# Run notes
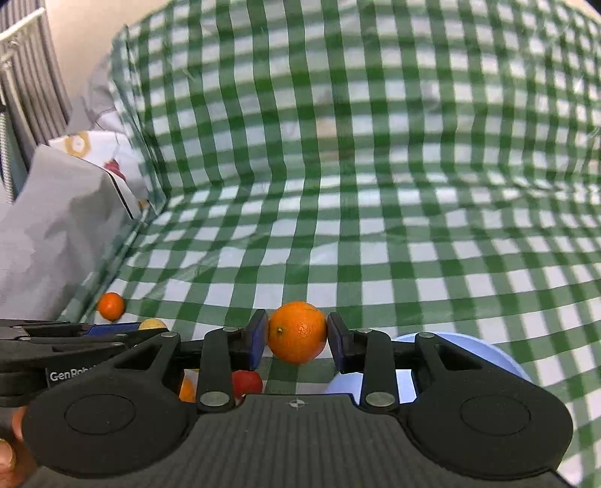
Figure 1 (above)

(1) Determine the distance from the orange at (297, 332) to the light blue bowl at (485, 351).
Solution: 18.6 centimeters
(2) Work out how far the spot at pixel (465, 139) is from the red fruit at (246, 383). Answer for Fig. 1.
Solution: 49.3 centimeters
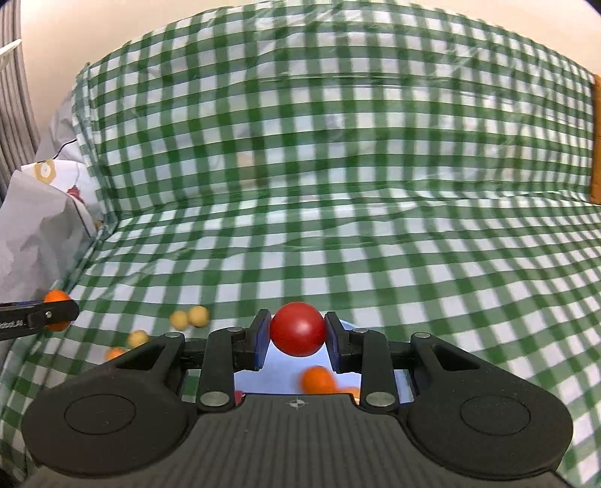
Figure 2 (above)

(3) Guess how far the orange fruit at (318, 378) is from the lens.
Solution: 24.1 centimeters
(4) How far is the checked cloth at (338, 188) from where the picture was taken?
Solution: 56.9 centimeters
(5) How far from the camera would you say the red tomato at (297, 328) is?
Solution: 12.8 centimeters
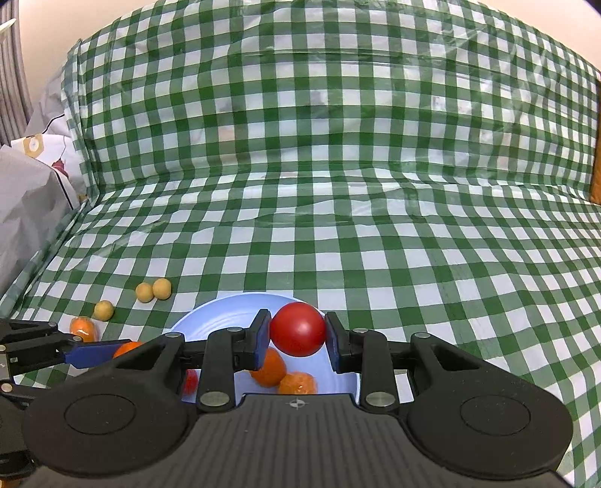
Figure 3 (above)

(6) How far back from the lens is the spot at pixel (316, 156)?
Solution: 53.8 centimeters
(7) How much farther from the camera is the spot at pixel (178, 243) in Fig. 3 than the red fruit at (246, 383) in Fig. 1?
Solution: 19.0 centimeters
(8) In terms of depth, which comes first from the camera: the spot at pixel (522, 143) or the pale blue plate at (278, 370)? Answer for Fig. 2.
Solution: The pale blue plate at (278, 370)
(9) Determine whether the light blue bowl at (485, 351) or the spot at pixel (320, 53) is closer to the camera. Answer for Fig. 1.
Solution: The light blue bowl at (485, 351)
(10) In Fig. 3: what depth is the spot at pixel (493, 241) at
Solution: 37.9 centimeters
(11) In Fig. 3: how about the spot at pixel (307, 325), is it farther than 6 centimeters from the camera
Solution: Yes
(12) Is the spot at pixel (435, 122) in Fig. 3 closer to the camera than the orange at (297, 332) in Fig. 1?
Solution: No
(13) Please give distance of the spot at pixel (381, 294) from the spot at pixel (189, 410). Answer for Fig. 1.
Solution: 26.2 centimeters
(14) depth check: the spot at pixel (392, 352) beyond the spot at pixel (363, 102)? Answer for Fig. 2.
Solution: No
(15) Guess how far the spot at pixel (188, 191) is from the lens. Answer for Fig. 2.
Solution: 56.3 centimeters
